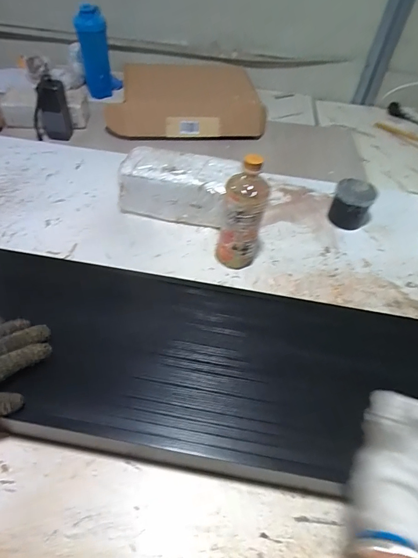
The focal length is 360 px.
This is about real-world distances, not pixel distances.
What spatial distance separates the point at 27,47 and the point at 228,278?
4.891ft

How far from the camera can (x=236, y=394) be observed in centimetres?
44.5

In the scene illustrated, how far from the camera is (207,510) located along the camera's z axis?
405mm

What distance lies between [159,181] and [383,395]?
0.51 m

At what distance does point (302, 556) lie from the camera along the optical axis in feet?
1.26

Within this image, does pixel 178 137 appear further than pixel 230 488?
Yes

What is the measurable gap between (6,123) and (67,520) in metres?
1.03

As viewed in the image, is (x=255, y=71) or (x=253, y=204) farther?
(x=255, y=71)

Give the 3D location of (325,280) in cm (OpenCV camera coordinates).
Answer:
(21.5, 0.3, 66.5)

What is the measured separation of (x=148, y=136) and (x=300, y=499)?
88.8 centimetres

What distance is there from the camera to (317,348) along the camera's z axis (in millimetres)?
498

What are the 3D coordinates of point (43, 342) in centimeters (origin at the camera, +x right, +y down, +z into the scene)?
(-21.1, 8.1, 45.9)

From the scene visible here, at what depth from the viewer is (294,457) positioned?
0.40 meters

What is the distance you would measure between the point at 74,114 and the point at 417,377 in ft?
3.31

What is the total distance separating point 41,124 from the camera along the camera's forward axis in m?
0.98

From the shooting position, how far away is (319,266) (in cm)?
68.9

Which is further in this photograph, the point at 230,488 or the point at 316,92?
the point at 316,92

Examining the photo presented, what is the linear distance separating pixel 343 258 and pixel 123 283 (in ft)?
1.42

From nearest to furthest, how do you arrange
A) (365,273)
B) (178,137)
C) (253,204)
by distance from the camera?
(253,204) < (365,273) < (178,137)

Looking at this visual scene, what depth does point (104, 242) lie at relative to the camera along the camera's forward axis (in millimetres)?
698

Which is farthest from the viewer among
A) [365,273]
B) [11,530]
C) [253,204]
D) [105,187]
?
[105,187]

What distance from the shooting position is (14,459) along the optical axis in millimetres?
427

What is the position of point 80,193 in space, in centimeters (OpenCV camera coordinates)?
(-28.6, -19.0, 80.1)
